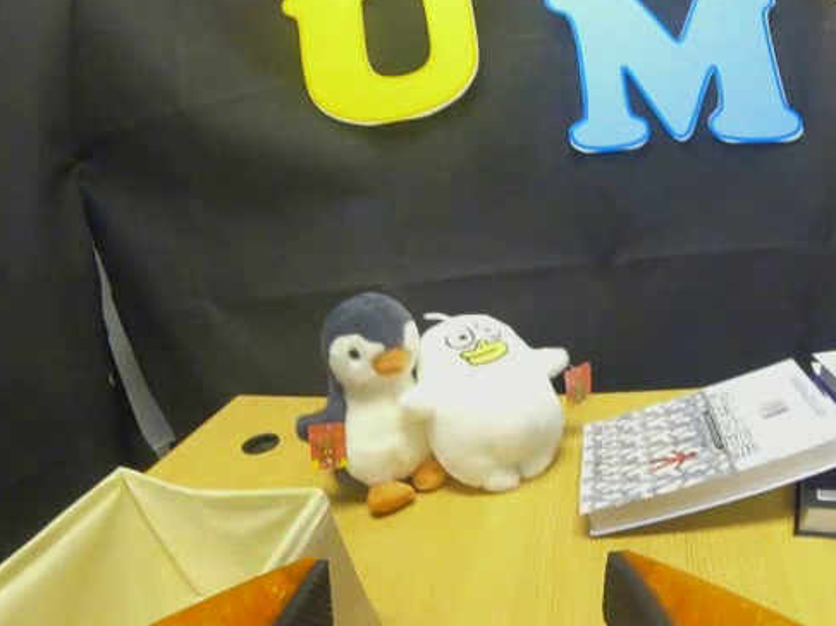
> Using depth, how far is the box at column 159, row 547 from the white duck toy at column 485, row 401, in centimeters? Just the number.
33.6
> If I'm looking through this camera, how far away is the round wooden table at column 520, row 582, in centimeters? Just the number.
43.5
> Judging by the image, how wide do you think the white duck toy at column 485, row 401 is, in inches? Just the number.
6.3
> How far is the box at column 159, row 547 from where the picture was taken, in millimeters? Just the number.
369
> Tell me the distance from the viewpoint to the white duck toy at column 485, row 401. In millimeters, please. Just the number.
545
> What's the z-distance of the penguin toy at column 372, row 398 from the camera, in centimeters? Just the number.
55.5
